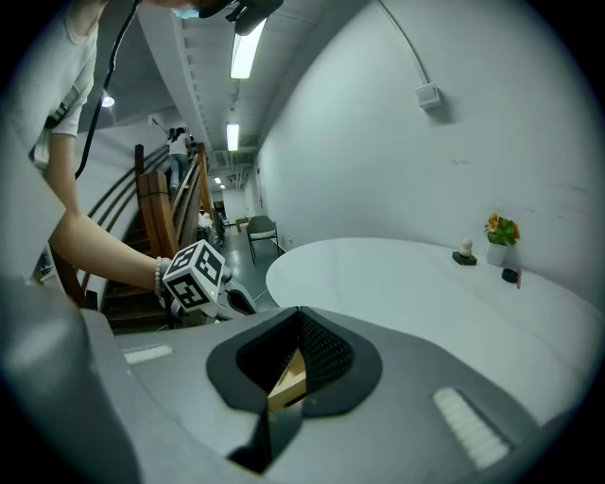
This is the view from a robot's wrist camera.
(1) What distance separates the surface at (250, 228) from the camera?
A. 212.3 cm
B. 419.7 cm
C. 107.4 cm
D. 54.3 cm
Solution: A
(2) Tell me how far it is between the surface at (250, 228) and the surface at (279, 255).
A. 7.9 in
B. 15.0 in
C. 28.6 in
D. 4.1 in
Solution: C
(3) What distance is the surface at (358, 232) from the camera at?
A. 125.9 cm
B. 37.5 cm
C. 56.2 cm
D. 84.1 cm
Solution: D
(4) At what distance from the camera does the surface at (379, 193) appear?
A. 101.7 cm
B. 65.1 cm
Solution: B
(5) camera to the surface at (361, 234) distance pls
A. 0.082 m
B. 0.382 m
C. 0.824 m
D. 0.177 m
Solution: C
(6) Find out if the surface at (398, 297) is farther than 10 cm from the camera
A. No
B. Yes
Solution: B
